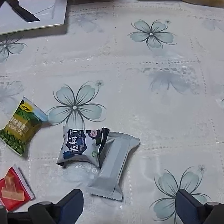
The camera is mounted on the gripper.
point-to-point distance the green pea packet at pixel <20, 129>–the white tray at pixel <50, 6>	25.9 cm
more distant of the white tray at pixel <50, 6> / the red packet at pixel <8, 195>	the white tray
shallower of the grey packet at pixel <113, 168> and point <99, 70>	the grey packet at pixel <113, 168>
which nearer point <22, 223> vs the green pea packet at pixel <20, 129>	point <22, 223>
farther from viewpoint point <98, 115> vs the blue-white packet at pixel <80, 147>	point <98, 115>
estimated 3D distance, point <98, 115> to the red packet at pixel <8, 195>	15.8 cm
